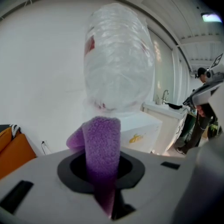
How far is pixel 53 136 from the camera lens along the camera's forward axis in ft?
1.710

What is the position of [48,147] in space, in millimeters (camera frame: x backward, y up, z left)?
(-509, -442, 743)

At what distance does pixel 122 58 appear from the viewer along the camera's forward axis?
14.1cm

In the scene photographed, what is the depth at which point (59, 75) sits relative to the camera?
41.7cm

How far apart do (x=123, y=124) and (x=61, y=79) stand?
0.621 meters

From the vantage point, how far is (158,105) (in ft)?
2.911

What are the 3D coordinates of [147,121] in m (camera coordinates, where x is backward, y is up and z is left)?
(-0.212, -0.031, -0.119)

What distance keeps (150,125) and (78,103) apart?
0.580 metres

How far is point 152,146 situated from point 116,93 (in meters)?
0.287

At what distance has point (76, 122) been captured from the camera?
0.601 metres

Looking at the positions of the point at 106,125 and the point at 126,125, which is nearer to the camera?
the point at 106,125

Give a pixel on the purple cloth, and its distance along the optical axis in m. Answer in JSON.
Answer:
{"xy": [101, 144], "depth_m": 0.055}

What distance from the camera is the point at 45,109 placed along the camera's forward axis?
0.428 metres

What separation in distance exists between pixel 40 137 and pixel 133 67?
0.978 metres

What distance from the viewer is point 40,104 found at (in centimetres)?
39.1

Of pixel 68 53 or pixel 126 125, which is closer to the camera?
pixel 126 125

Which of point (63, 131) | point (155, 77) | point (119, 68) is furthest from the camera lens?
point (155, 77)

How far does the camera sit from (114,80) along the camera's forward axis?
0.523 feet
